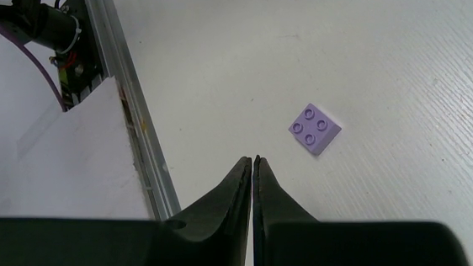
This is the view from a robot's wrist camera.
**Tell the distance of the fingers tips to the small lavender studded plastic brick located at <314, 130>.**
It's 14.4 cm.

